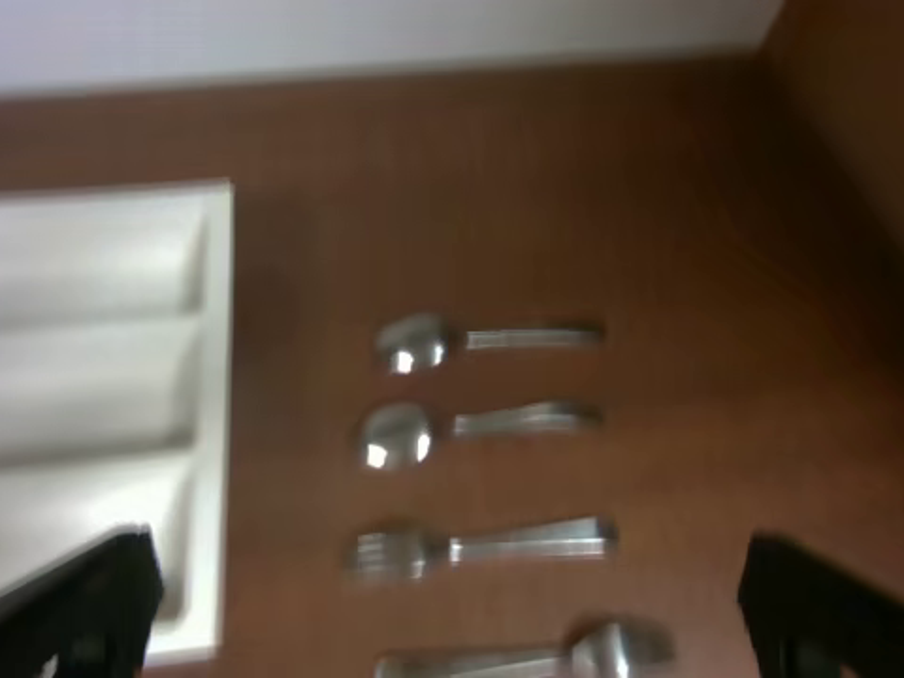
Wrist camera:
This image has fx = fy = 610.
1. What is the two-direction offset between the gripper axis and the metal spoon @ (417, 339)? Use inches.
It's 0.9 in to the left and 5.2 in down in the gripper's frame.
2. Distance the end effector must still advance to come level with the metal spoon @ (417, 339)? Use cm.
37.0 cm more.
